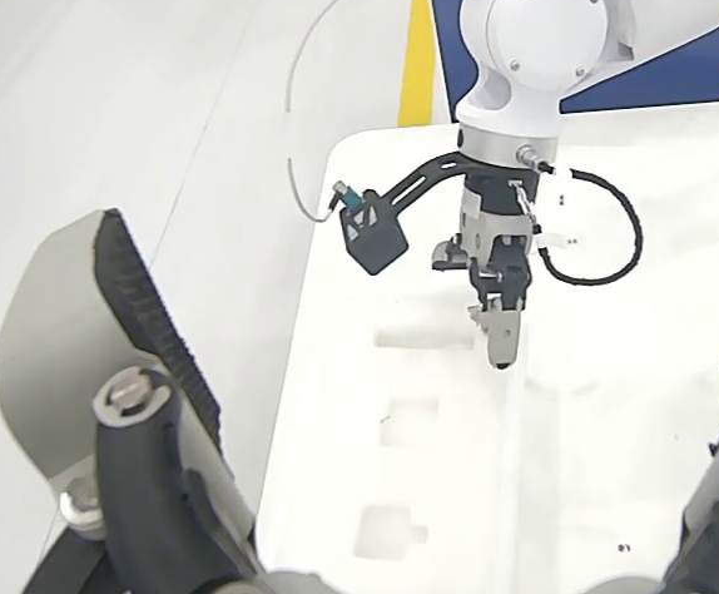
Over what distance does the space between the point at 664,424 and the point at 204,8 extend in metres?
2.400

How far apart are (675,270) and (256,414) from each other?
95.1 cm

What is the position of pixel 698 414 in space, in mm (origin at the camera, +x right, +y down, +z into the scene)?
(300, 107, 505)

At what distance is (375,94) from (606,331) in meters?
1.440

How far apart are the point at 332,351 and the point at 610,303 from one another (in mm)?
284

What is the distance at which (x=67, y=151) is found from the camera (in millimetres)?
2006

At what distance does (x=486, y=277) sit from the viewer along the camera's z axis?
0.452 metres

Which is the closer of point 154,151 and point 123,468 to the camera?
point 123,468

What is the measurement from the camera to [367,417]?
0.556 m

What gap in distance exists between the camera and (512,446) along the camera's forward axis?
1.759 feet

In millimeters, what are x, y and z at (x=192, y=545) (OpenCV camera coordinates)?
(-20, 29, 78)

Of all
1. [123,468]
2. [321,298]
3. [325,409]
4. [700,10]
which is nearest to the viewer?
[123,468]

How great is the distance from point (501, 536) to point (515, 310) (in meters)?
0.171

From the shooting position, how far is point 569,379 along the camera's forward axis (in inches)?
21.95

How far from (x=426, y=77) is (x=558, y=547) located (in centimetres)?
161.2

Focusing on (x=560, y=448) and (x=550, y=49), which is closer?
(x=550, y=49)

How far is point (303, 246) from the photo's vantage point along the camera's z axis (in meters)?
1.552

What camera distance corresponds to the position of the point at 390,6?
6.869 ft

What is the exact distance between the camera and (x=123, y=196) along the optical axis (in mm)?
1818

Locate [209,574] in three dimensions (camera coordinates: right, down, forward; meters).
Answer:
(-0.017, 0.032, 0.075)

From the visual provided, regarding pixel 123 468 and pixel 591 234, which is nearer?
pixel 123 468

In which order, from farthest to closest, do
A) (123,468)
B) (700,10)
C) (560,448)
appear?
(560,448) → (700,10) → (123,468)

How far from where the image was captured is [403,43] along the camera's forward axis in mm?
1956
